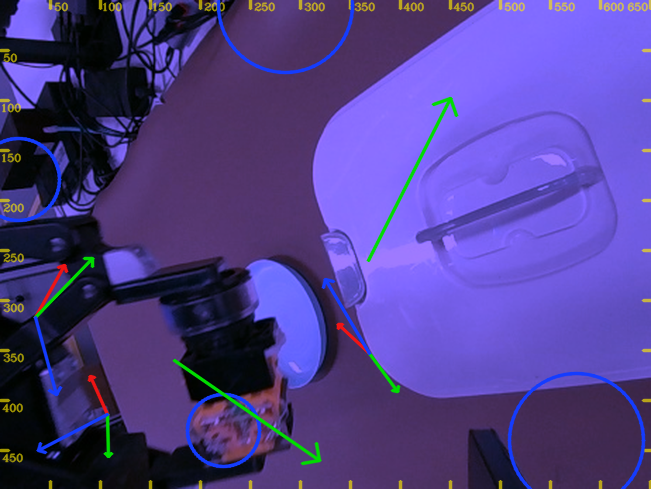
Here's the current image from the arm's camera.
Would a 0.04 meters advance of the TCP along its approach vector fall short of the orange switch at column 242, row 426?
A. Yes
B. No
A
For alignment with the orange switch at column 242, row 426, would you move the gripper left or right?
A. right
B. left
B
